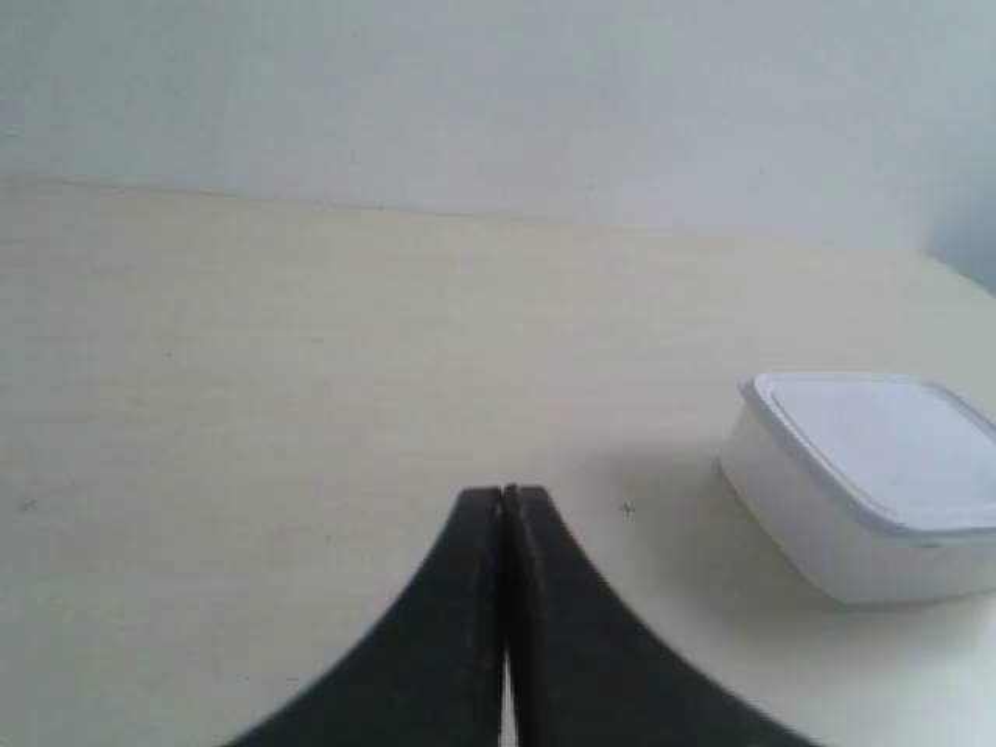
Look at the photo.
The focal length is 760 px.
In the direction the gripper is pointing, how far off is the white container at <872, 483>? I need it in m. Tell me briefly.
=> 0.253 meters or so.
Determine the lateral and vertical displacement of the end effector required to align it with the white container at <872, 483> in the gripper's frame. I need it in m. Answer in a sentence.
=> Go 0.196 meters right and 0.142 meters down.
